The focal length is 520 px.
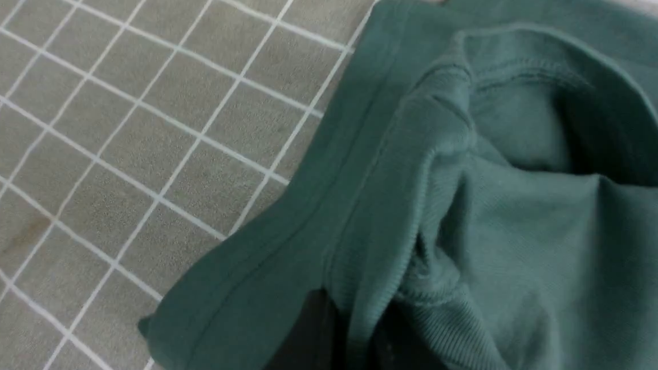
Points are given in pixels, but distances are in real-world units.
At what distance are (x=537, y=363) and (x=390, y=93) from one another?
14.7 cm

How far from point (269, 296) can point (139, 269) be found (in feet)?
0.284

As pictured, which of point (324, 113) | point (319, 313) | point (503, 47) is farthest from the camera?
point (324, 113)

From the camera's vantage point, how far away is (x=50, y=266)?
30.1 centimetres

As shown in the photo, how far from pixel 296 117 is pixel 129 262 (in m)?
0.122

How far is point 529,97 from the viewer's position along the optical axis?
0.685 ft

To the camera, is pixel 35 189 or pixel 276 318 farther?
pixel 35 189

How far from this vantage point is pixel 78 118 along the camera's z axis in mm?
343

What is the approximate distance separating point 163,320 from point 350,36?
18.6cm

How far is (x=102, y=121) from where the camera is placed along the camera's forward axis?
336 millimetres

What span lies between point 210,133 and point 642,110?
0.716ft

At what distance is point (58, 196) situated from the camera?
1.053 feet

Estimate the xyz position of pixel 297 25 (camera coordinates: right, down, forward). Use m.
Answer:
(-0.019, -0.098, 0.319)

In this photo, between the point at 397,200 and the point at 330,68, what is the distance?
0.649ft

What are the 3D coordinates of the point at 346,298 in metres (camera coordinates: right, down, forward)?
(0.004, 0.023, 0.104)

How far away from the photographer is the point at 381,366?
83 mm

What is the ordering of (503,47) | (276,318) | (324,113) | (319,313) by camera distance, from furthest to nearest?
(324,113) > (276,318) > (503,47) > (319,313)

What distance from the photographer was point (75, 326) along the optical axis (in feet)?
0.919

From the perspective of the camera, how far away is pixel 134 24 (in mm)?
363

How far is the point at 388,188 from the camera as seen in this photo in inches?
4.74

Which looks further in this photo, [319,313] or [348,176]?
[348,176]

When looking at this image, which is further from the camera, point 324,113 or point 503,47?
point 324,113

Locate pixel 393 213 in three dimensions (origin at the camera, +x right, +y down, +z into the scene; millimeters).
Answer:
(14, 6, 113)
